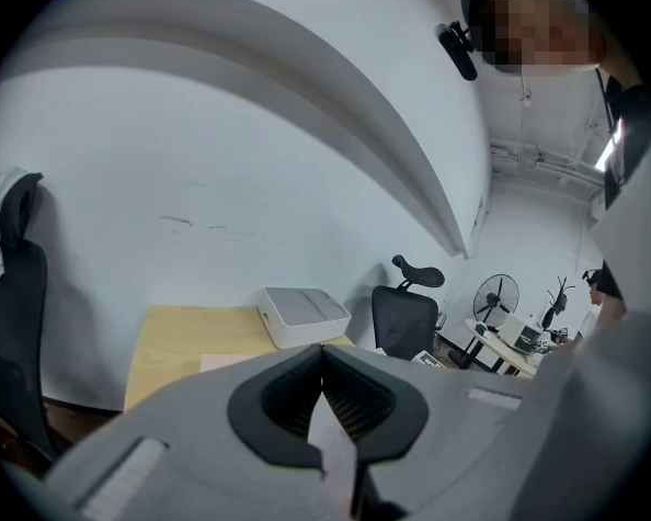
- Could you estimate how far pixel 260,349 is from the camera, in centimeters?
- Looks like 39.6 centimeters.
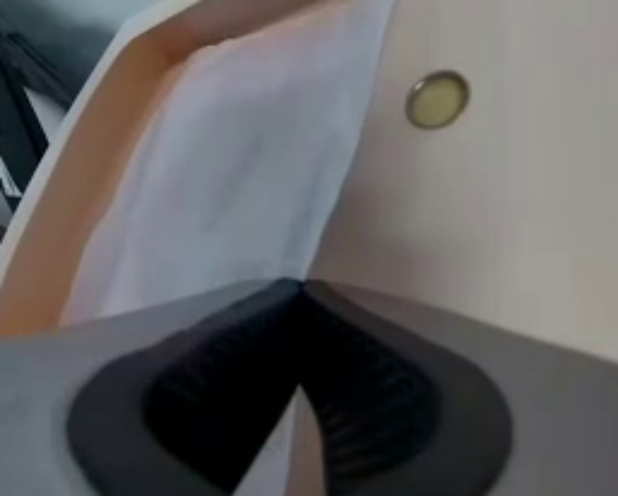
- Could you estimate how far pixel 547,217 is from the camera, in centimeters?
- Looks like 11.2 centimeters.
